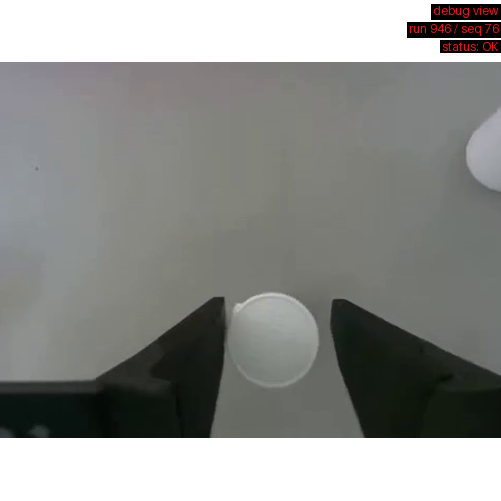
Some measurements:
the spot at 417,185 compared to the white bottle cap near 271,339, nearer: white bottle cap near 271,339
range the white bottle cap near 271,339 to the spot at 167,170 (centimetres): 10.2
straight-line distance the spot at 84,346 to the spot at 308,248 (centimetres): 11.9
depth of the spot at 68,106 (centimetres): 17.7
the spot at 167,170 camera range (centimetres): 16.6
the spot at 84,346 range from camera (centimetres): 16.5
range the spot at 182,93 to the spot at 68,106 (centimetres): 6.3
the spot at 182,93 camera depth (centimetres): 16.9
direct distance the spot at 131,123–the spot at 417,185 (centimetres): 14.1
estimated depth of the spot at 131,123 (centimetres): 17.1
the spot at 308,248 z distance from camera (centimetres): 15.3
